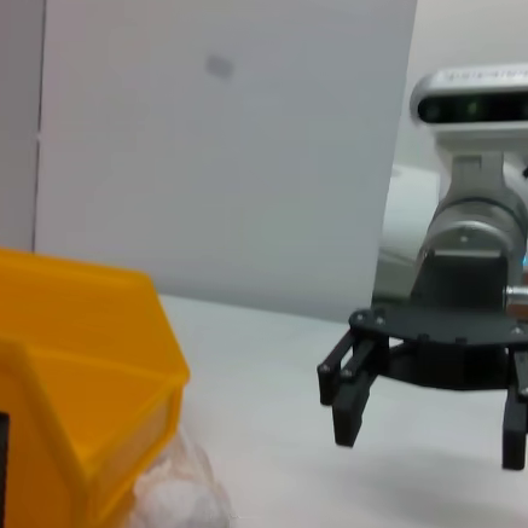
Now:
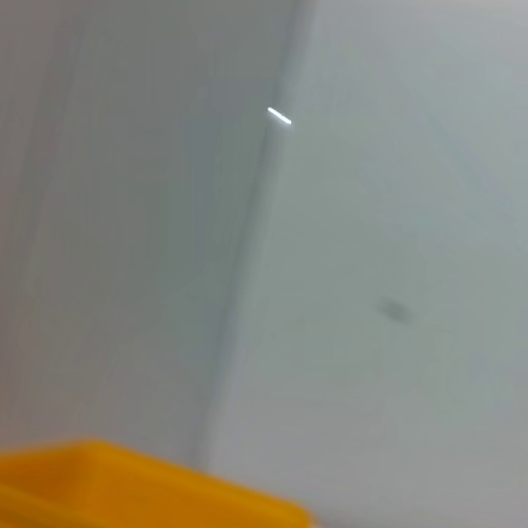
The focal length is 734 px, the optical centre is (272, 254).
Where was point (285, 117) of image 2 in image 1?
out of view
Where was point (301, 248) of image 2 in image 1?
out of view
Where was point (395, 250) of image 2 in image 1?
out of view
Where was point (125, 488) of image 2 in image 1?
out of view
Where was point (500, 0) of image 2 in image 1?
out of view
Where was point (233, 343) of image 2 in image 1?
[12, 96]
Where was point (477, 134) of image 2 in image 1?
out of view
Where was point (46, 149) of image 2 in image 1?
out of view
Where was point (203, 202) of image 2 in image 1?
out of view
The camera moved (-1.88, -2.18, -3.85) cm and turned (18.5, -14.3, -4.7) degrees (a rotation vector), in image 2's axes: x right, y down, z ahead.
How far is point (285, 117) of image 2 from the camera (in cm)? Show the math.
Same point in image 1: out of view, so can't triangulate
Estimated depth: about 93.2 cm
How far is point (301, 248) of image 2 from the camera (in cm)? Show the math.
Same point in image 1: out of view, so can't triangulate
Estimated depth: about 92.9 cm
